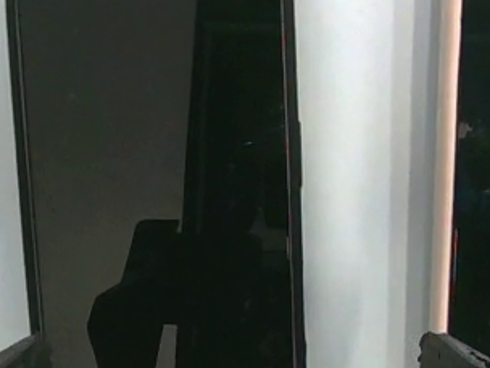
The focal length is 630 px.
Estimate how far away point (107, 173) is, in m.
0.17
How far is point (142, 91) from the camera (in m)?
0.16
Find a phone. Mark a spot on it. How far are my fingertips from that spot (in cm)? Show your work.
Where the fingertips would meet: at (233, 346), depth ≈ 14.9 cm
Phone: at (155, 49), depth ≈ 16.2 cm
Ahead = object depth - fingertip depth = 16.2 - 14.9 = 1.3 cm
Right of the fingertips ≈ -2.0 cm
Down from the fingertips ≈ -7.5 cm
Straight-line distance = sqrt(ahead^2 + right^2 + down^2) = sqrt(1.3^2 + (-2.0)^2 + (-7.5)^2) = 7.9 cm
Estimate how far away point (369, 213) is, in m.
0.17
